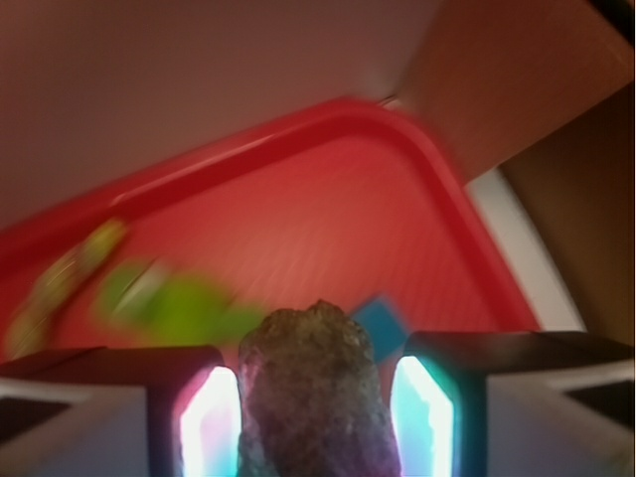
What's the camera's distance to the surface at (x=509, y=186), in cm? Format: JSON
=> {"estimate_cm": 22.3}
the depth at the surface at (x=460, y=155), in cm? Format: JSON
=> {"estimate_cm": 19.1}
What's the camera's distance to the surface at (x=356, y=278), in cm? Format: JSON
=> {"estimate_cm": 19.5}
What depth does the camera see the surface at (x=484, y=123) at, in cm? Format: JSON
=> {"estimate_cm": 16.6}
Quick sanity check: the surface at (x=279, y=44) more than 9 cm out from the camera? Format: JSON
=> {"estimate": true}
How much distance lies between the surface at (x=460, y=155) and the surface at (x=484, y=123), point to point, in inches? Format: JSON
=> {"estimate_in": 1.1}
